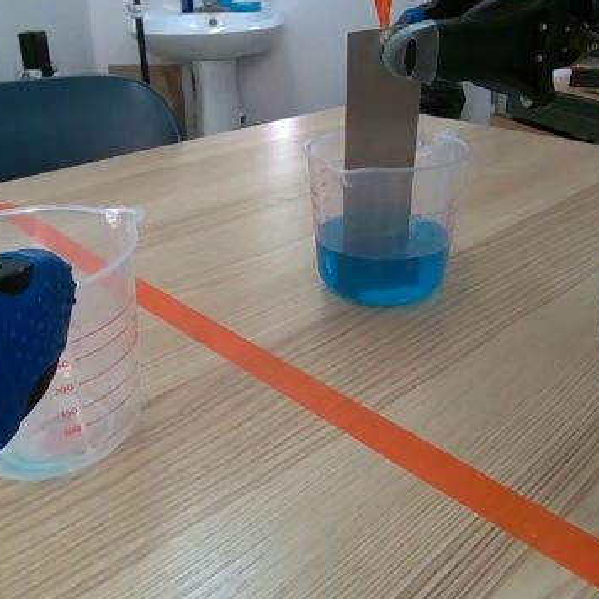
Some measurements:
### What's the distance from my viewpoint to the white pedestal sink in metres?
It's about 2.350m away.

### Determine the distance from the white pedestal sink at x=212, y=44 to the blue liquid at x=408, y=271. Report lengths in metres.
roughly 2.182m

